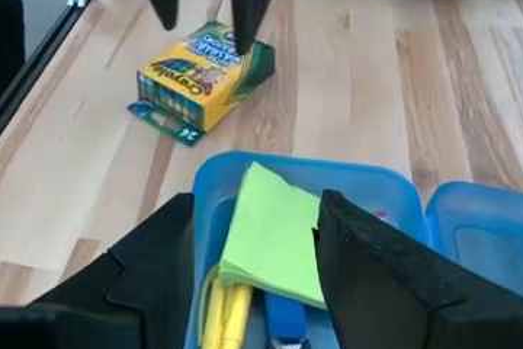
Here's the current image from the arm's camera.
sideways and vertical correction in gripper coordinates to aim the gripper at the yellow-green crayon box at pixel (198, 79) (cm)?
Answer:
left: 2.1 cm, down: 3.4 cm
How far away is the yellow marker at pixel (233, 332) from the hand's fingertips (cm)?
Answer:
17.1 cm
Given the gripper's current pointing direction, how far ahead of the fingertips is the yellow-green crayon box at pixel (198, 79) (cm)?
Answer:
26.3 cm
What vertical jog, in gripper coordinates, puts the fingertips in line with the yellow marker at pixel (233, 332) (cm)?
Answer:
down: 13.5 cm
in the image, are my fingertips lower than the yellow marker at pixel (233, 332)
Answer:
no
